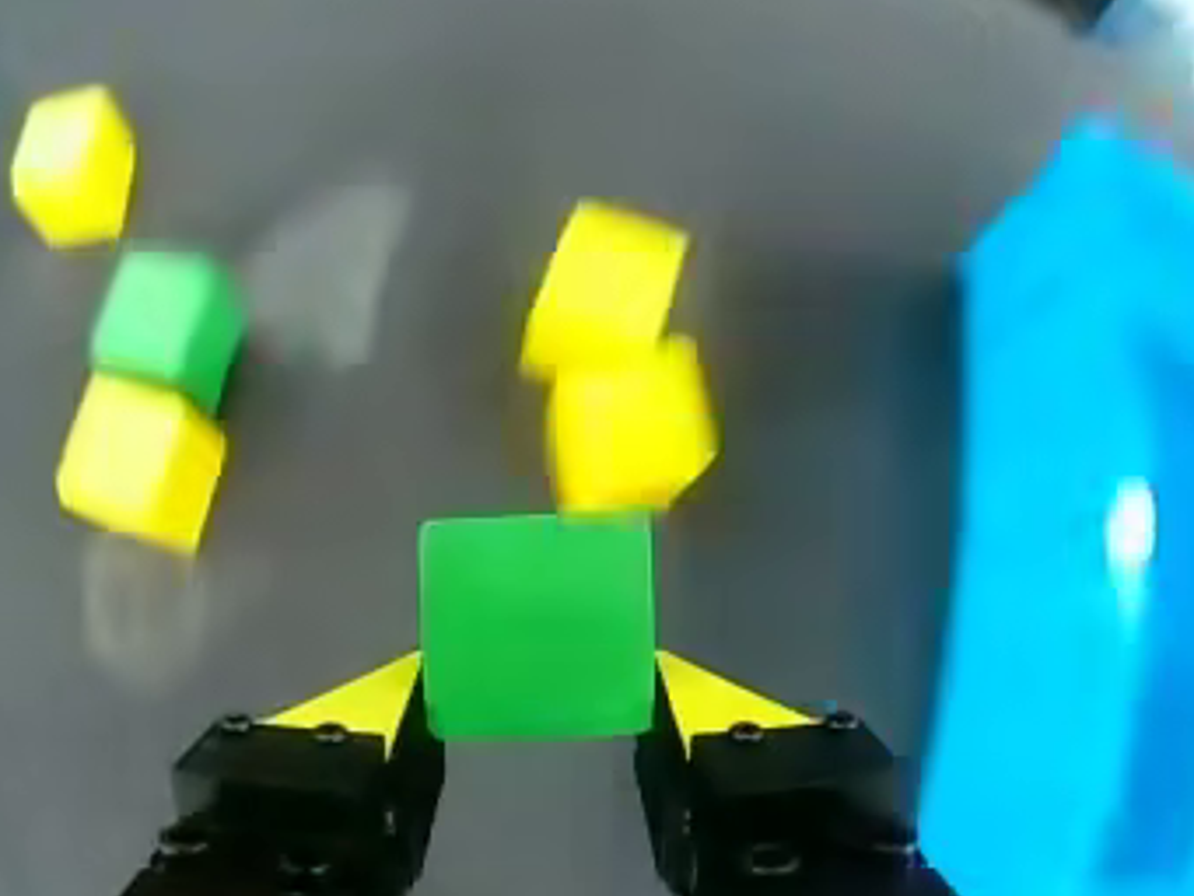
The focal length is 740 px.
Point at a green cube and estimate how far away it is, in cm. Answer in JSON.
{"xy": [540, 624], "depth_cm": 10.7}
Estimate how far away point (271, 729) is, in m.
0.09
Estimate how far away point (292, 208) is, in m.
0.21
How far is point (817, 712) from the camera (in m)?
0.17
